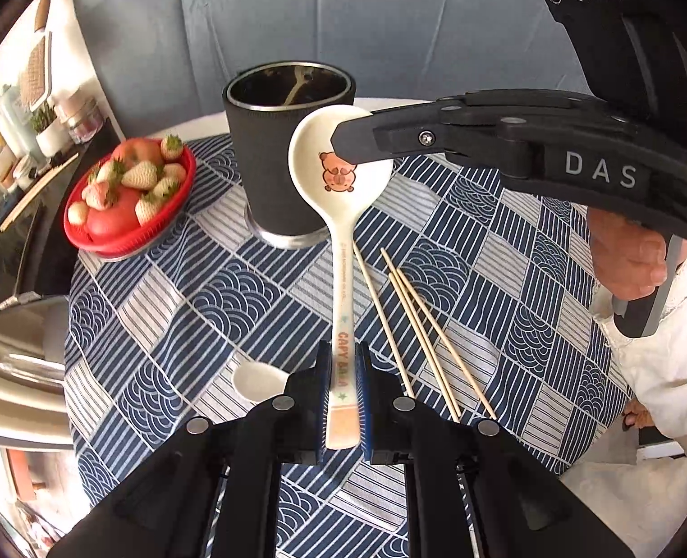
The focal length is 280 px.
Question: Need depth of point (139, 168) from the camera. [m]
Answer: 0.209 metres

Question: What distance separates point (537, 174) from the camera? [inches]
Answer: 2.1 inches

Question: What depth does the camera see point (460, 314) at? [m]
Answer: 0.275 metres

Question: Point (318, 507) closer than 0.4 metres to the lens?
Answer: yes

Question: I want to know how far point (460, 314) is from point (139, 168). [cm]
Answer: 36.9 centimetres

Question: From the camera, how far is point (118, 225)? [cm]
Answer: 20.0 centimetres

